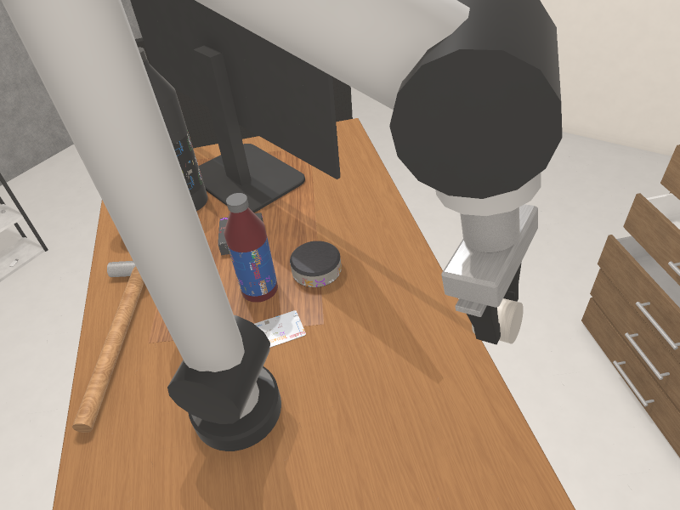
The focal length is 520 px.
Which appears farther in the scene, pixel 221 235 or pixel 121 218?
pixel 221 235

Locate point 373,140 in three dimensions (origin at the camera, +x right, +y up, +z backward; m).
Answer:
(0.187, 0.638, -2.891)

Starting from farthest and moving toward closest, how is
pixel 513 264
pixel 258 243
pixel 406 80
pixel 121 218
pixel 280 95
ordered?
pixel 280 95 → pixel 258 243 → pixel 121 218 → pixel 513 264 → pixel 406 80

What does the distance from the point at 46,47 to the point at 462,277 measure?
0.316 metres

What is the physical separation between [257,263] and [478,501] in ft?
1.444

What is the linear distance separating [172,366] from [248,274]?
175mm

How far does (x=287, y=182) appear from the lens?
42.12 inches

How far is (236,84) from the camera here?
921 millimetres

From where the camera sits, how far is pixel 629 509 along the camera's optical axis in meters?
1.425

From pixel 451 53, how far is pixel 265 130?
0.712 meters

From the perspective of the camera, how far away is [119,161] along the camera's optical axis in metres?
0.394

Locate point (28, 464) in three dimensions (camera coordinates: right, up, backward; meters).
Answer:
(-0.987, -0.664, -1.641)

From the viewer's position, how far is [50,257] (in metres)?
2.361

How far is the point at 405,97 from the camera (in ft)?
0.914

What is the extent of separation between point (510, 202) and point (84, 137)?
30.5 centimetres

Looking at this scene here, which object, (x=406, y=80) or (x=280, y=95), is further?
(x=280, y=95)

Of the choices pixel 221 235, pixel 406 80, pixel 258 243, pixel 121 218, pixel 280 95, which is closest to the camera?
pixel 406 80

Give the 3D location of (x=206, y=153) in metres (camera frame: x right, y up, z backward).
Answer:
(-0.308, 0.234, -1.193)

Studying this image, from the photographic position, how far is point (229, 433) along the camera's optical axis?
0.645 metres

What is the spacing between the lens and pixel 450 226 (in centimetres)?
232.5

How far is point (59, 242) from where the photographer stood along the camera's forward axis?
243.2 cm

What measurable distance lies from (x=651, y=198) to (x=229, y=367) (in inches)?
55.24

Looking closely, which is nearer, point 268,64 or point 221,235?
point 268,64
